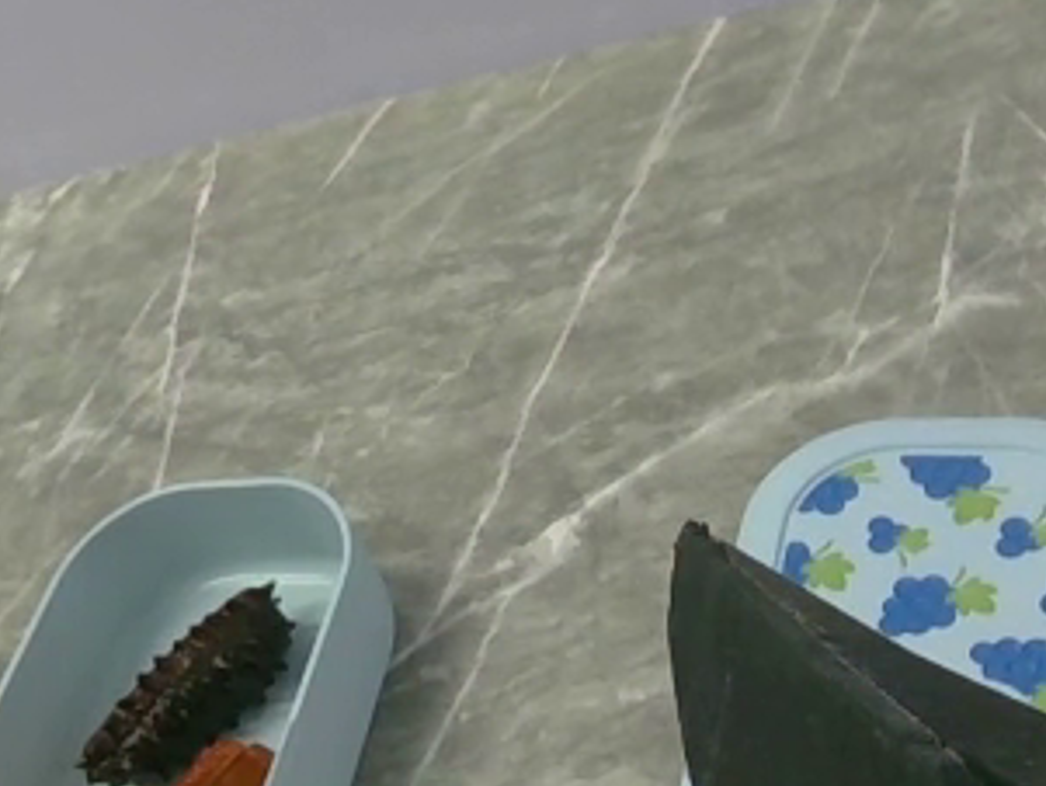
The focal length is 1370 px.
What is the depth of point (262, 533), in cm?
42.1
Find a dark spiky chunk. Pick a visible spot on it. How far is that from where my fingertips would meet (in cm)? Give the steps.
Where the fingertips would meet: pixel (279, 569), depth: about 14.9 cm
Dark spiky chunk: pixel (213, 676), depth: about 38.4 cm
Ahead = object depth - fingertip depth = 38.4 - 14.9 = 23.5 cm
Right of the fingertips: about -2.7 cm
Down from the fingertips: about 5.9 cm
Distance = sqrt(ahead^2 + right^2 + down^2) = sqrt(23.5^2 + (-2.7)^2 + 5.9^2) = 24.4 cm
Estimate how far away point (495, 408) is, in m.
0.453
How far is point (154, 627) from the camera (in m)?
0.431
